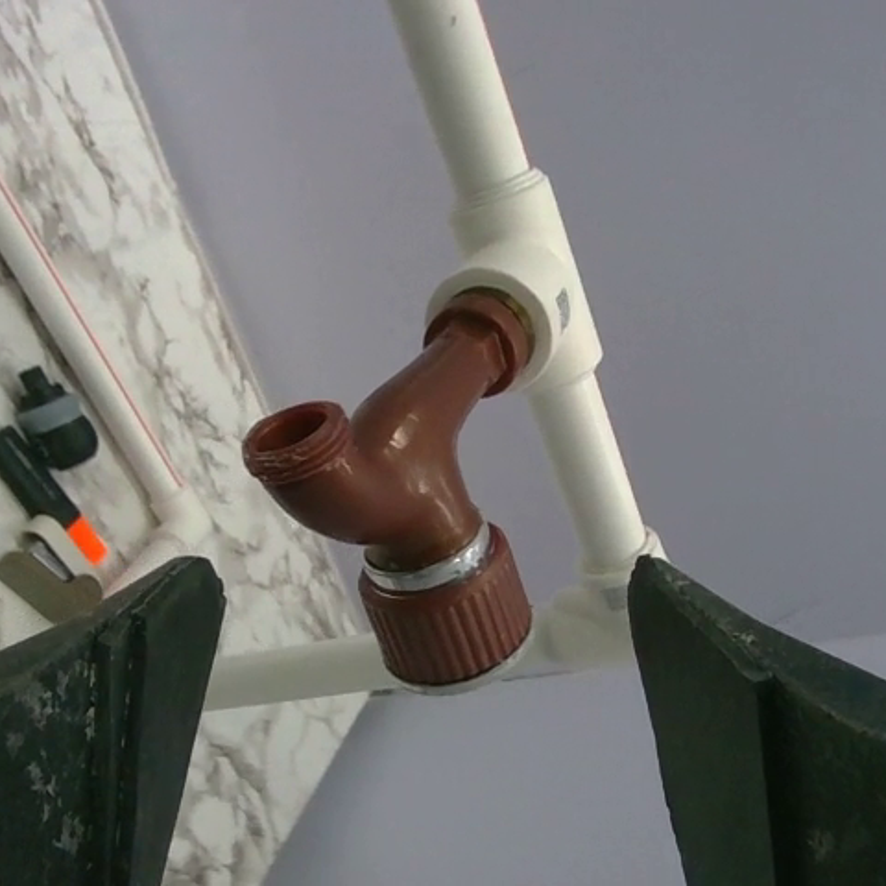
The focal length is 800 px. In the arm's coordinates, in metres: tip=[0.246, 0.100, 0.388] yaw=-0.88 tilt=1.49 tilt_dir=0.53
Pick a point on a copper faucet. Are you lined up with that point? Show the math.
Copper faucet: at (360, 471)
Spot straight below the gripper: left of the image
Offset right in the image ≈ -0.008 m (measured in the arm's xy plane; from this camera angle, the point appears right of the landing spot)
Offset up in the image ≈ 0.013 m
Image right, in the arm's axes = (cos(yaw), sin(yaw)) = (cos(-0.88), sin(-0.88)) = (0.637, -0.771)
Image up, in the arm's axes = (-sin(yaw), cos(yaw)) = (0.771, 0.637)
Move = offset right × image right + offset up × image up = -0.008 × (0.637, -0.771) + 0.013 × (0.771, 0.637) = (0.005, 0.014) m
Target = tip + move = (0.246, 0.100) + (0.005, 0.014) = (0.251, 0.114) m
Length of the move = √(0.005² + 0.014²) = 0.015 m
Lined up (within 0.02 m)? 0.015 < 0.02, so yes
